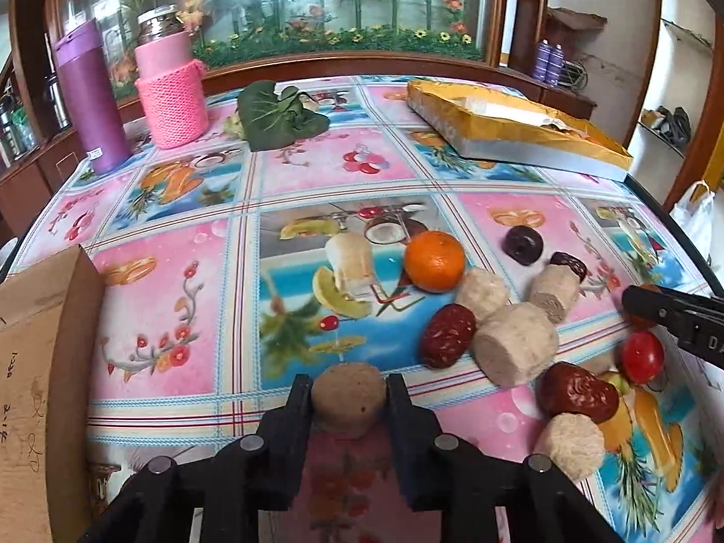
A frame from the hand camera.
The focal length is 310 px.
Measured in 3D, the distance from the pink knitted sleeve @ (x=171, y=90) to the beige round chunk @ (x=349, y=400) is 37.0 centimeters.
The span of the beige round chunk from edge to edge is 2.6 centimeters.
